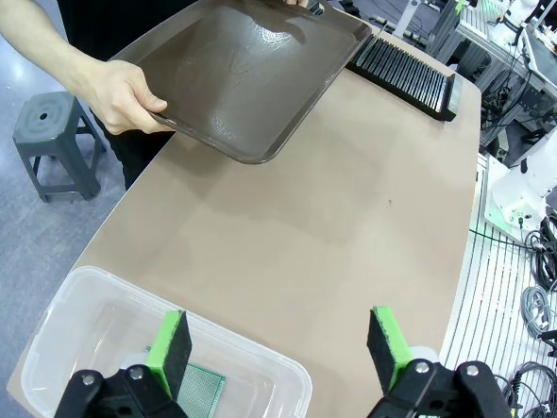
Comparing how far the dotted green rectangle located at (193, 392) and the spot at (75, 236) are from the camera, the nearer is the dotted green rectangle located at (193, 392).
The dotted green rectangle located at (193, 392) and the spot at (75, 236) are 1183 millimeters apart.
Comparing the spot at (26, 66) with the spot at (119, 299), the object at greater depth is the spot at (26, 66).
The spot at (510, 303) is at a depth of 724 millimeters.
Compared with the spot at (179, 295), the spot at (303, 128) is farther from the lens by 178 millimeters.
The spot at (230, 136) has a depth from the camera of 417 millimeters.
